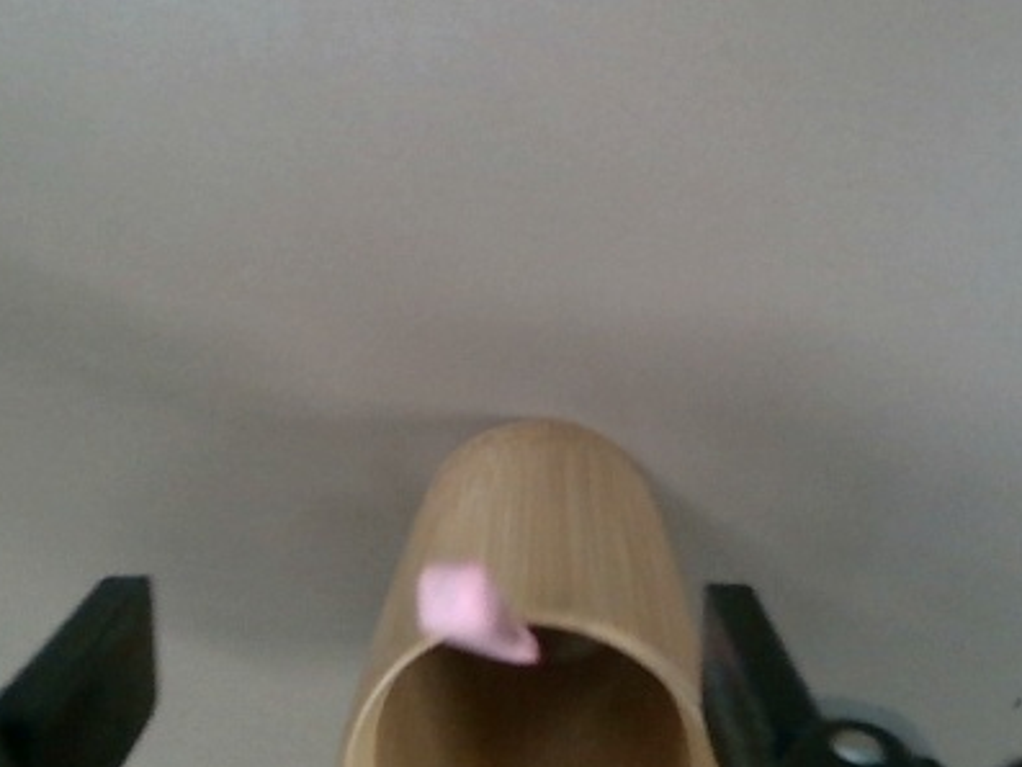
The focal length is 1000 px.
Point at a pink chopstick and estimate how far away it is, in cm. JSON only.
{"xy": [480, 608], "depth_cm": 19.5}
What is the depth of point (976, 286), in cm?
30.8
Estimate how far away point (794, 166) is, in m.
0.305
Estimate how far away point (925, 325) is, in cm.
31.0
